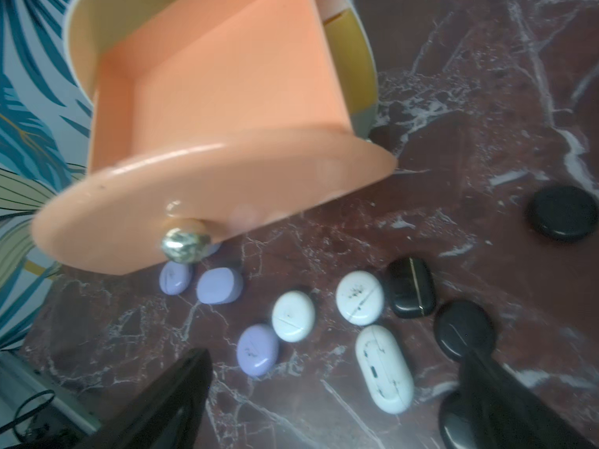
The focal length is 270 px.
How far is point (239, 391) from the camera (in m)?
0.303
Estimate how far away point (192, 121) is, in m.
0.199
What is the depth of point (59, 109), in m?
0.558
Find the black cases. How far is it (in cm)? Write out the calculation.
Pixel: (561, 212)
Edges: (555, 241), (570, 184)
Apparent size = √((570 − 555)² + (241 − 184)²) = 59 px
Real size ≈ 5.0 cm
Distance from the camera = focal length × real size / apparent size = 270 × 5.0 / 59 = 22.9 cm
